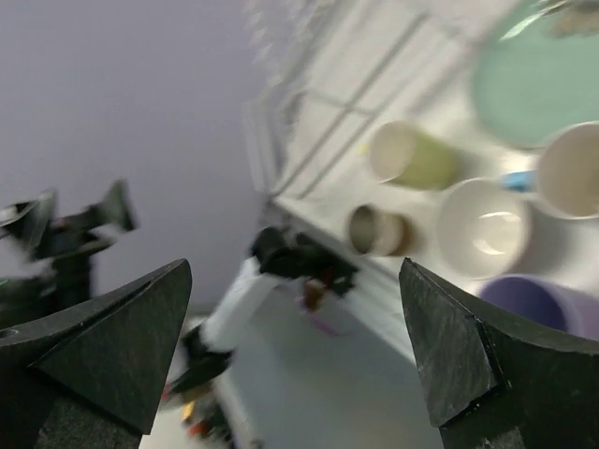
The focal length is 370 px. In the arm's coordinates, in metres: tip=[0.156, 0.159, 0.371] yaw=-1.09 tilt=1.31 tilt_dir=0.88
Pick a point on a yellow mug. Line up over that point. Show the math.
Yellow mug: pixel (412, 154)
Where the gripper would land: right of the picture
Error right in the picture ≈ -0.150 m
Error up in the picture ≈ 0.164 m
Picture right, in the arm's axes = (cos(yaw), sin(yaw)) = (cos(-1.09), sin(-1.09)) = (0.462, -0.887)
Picture up, in the arm's axes = (-sin(yaw), cos(yaw)) = (0.887, 0.462)
Move = error right × picture right + error up × picture up = -0.150 × (0.462, -0.887) + 0.164 × (0.887, 0.462) = (0.076, 0.209) m
Target = tip + move = (0.156, 0.159) + (0.076, 0.209) = (0.232, 0.368) m
Length of the move = √(0.076² + 0.209²) = 0.222 m
Lined up before moving (within 0.02 m)? 0.222 ≥ 0.02, so no
